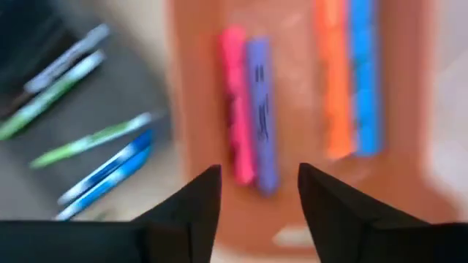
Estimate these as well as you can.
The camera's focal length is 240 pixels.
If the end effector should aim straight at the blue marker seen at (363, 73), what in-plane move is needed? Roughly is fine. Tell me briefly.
Correction is 9 centimeters right and 3 centimeters up.
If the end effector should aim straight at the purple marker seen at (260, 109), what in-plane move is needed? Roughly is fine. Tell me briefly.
Correction is 1 centimeter right and 0 centimeters up.
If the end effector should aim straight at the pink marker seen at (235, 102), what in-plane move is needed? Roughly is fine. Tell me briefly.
Correction is 1 centimeter left and 1 centimeter up.
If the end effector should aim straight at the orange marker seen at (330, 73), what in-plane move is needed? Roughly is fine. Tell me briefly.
Correction is 7 centimeters right and 3 centimeters up.
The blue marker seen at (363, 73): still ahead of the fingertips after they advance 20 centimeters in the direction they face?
no
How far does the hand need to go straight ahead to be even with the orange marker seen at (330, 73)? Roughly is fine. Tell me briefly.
10 centimeters.
